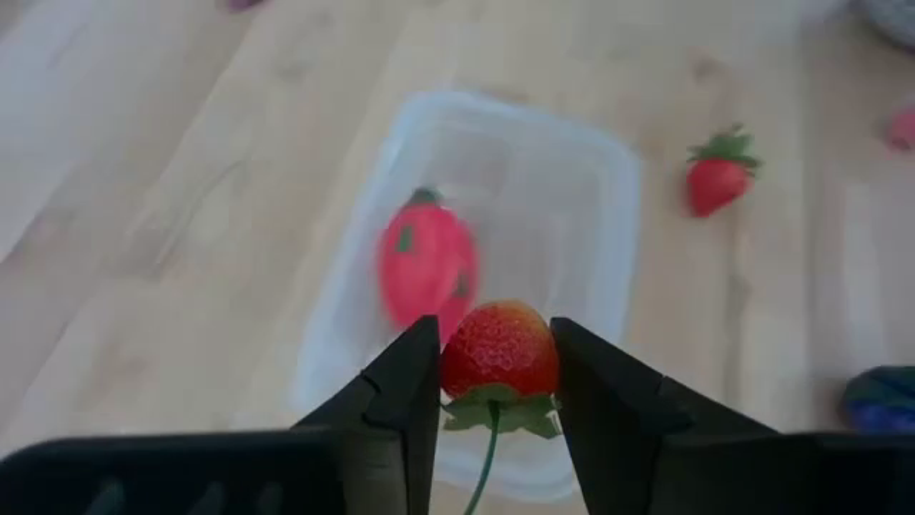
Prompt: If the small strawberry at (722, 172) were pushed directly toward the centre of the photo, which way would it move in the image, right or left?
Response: left

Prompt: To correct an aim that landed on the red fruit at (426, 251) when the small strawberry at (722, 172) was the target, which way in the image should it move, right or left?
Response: right

